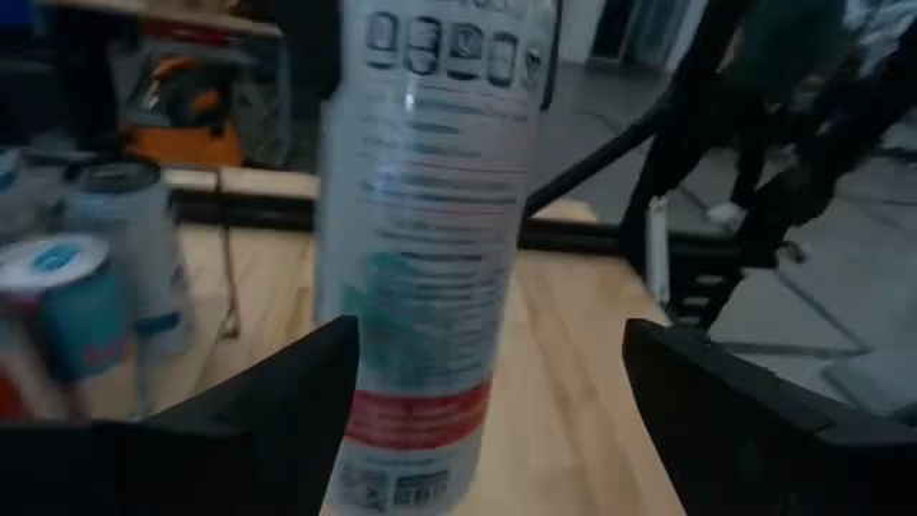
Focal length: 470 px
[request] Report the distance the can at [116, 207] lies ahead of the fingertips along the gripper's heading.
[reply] about 18.7 cm
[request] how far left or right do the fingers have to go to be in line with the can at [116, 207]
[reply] left: 22.9 cm
